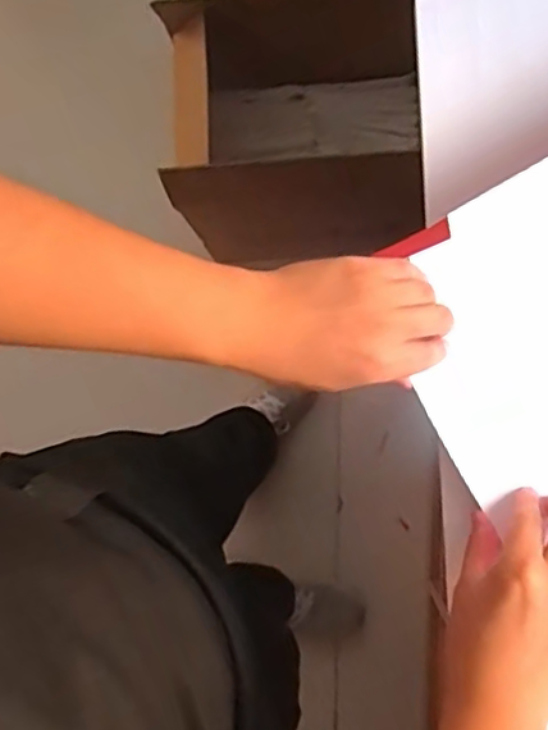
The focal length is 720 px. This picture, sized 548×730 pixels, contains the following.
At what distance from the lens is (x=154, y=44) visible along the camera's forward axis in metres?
1.610

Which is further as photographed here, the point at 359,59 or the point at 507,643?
the point at 359,59

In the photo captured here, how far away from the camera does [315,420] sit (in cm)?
130.7

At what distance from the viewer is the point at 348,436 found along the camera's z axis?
1295 mm

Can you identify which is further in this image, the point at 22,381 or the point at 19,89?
the point at 19,89

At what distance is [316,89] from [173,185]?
40.1cm

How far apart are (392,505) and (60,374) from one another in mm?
585

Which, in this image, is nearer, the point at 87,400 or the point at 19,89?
the point at 87,400

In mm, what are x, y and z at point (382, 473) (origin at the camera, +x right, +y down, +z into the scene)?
(198, 194, 1280)

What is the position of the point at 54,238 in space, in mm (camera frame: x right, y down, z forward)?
(-91, -54, 329)

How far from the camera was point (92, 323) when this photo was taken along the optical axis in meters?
0.351

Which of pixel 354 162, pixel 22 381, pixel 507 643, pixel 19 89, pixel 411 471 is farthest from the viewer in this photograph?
pixel 19 89

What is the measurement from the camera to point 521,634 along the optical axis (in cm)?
34.8

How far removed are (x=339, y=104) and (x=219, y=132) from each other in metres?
0.220

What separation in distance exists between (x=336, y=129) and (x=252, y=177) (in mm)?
327

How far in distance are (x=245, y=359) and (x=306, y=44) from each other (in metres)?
0.927

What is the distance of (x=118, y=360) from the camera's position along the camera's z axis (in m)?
1.187

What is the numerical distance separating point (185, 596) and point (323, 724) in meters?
0.879

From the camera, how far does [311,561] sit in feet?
4.142

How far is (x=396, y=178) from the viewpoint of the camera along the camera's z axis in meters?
0.991

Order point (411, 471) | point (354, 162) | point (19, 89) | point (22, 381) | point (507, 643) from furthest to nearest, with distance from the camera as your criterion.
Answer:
point (19, 89)
point (411, 471)
point (22, 381)
point (354, 162)
point (507, 643)

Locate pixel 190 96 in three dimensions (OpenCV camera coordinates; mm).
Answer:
(-128, -436, 1217)

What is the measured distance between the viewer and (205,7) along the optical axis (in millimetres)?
1099
